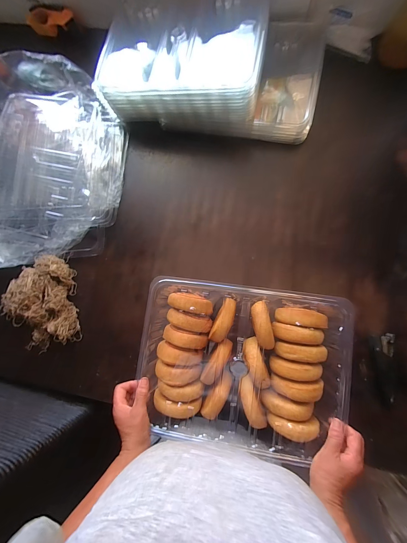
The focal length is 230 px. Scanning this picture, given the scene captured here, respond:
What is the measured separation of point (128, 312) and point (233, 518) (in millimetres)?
465

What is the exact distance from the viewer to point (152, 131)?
66.6 cm

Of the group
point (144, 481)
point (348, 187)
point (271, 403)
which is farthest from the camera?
point (348, 187)

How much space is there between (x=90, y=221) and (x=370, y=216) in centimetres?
72.8

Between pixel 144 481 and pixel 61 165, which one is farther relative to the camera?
pixel 61 165

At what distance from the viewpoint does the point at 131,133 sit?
0.670m

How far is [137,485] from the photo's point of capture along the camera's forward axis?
25.3cm

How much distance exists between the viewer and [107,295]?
24.67 inches

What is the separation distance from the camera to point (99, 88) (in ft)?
1.904

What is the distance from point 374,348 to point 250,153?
55.6cm

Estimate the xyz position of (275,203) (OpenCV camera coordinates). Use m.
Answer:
(0.181, -0.172, 0.594)

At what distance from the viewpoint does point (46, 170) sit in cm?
65.5

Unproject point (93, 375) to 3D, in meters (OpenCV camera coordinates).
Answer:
(-0.281, 0.267, 0.603)

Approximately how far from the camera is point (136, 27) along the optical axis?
0.639 m

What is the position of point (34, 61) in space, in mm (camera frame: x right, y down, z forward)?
(-481, -599, 671)

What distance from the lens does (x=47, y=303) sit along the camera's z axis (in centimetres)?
59.8

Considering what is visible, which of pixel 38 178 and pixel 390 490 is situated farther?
pixel 390 490

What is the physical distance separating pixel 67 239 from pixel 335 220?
707 millimetres

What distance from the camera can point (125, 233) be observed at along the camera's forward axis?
2.082ft

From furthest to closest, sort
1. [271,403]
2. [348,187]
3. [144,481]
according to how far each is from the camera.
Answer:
[348,187] > [271,403] > [144,481]

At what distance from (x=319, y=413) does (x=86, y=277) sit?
635 mm

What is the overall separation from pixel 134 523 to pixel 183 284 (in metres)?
0.354
